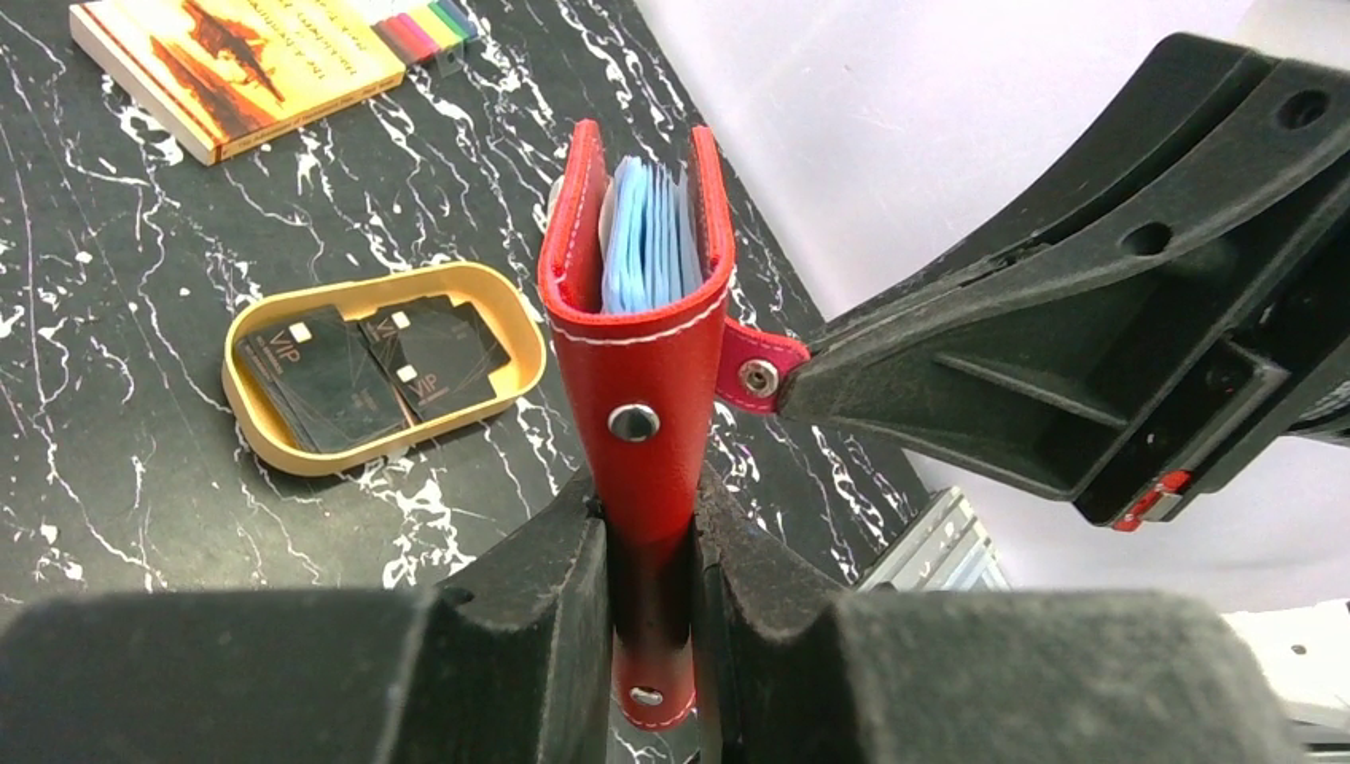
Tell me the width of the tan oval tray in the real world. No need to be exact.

Approximately 4 in

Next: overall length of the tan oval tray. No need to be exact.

Approximately 8 in

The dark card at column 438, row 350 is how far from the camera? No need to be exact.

Approximately 18 in

